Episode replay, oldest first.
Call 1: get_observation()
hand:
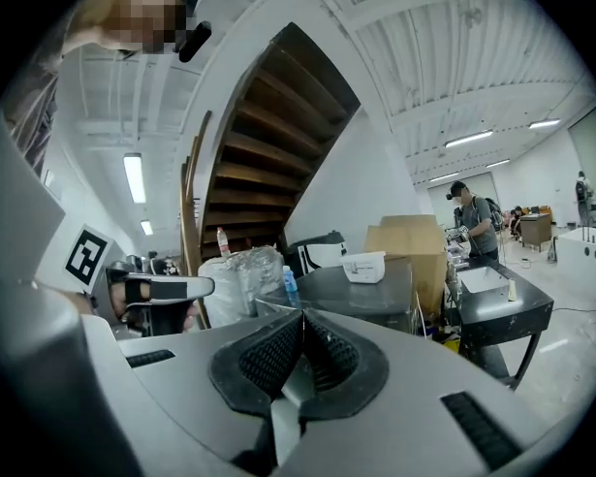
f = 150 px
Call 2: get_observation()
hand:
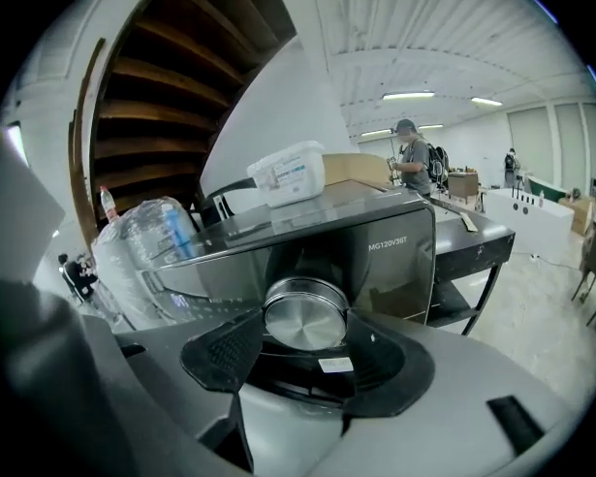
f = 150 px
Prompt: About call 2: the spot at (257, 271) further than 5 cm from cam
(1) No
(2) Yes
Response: 2

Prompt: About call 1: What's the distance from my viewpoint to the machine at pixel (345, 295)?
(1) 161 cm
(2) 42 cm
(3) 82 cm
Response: 2

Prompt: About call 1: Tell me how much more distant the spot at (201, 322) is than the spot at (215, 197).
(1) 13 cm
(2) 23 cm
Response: 2

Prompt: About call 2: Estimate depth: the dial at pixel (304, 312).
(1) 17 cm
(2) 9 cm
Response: 2

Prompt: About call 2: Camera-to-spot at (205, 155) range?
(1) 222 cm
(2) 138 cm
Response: 2

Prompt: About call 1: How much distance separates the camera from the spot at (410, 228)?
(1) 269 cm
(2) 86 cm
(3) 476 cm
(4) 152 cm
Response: 2

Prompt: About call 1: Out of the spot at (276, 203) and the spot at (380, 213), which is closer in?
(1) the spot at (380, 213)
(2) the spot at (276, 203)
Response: 1

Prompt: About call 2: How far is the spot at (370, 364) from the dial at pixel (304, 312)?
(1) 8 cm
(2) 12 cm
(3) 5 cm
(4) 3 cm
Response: 3

